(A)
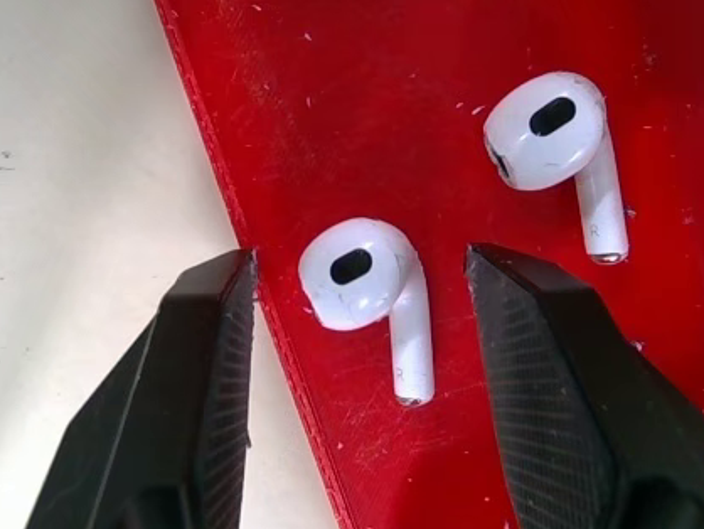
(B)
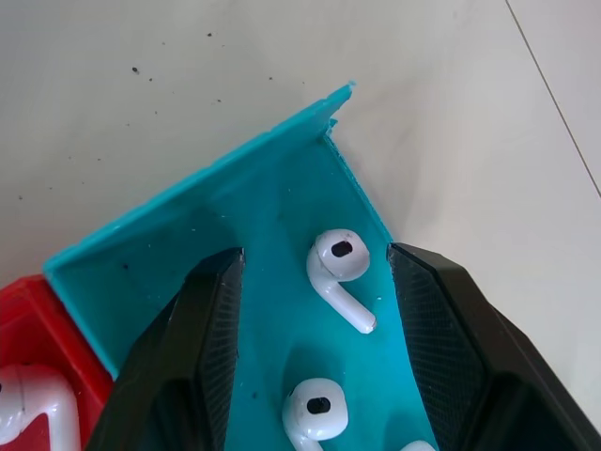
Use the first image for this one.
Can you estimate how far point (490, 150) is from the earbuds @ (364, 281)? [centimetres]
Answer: about 3.2 cm
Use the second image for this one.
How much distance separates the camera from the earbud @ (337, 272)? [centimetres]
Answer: about 10.5 cm
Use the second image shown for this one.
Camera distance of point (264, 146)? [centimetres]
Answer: about 8.6 cm
